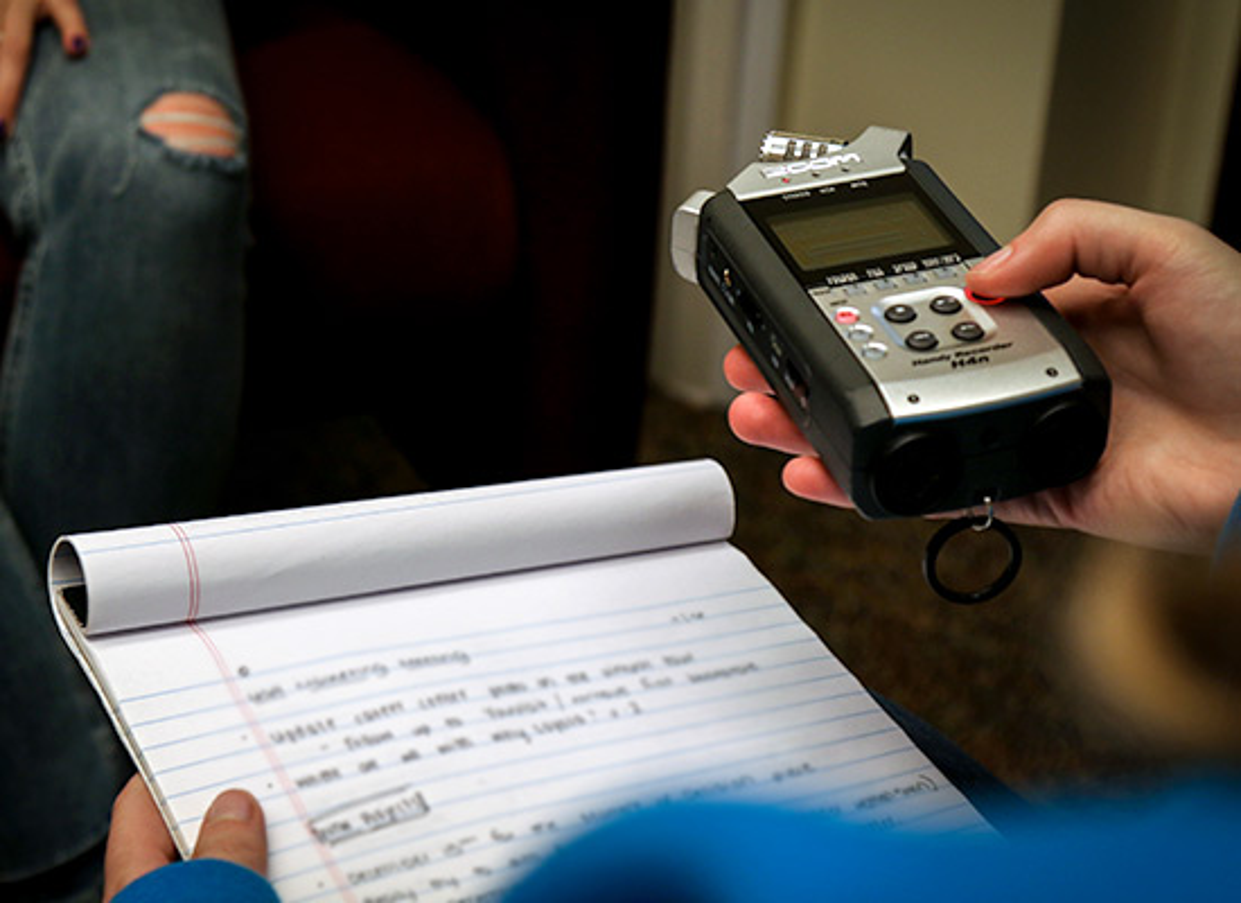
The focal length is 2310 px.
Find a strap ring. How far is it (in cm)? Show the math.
Pixel: (982, 590)
Edges: (923, 572), (1021, 547)
Span in pixels = √((1021 − 923)² + (572 − 547)²) = 101 px
Real span ≈ 3.0 cm
Depth = focal length × real span / span in pixels = 2310 × 3.0 / 101 = 68.6 cm
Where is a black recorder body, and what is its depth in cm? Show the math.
Pixel: (894, 330)
Edges: (732, 181), (1061, 484)
Span in pixels = √((1061 − 732)² + (484 − 181)²) = 447 px
Real span ≈ 13.2 cm
Depth = focal length × real span / span in pixels = 2310 × 13.2 / 447 = 68.2 cm
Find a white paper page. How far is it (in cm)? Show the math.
Pixel: (389, 542)
Edges: (50, 583), (727, 495)
Span in pixels = √((727 − 50)² + (583 − 495)²) = 683 px
Real span ≈ 20.2 cm
Depth = focal length × real span / span in pixels = 2310 × 20.2 / 683 = 68.3 cm
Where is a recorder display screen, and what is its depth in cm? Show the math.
Pixel: (858, 231)
Edges: (779, 238), (942, 226)
Span in pixels = √((942 − 779)² + (238 − 226)²) = 163 px
Real span ≈ 5.0 cm
Depth = focal length × real span / span in pixels = 2310 × 5.0 / 163 = 70.9 cm
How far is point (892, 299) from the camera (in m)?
0.69
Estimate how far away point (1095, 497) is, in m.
0.74
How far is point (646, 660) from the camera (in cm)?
66.9
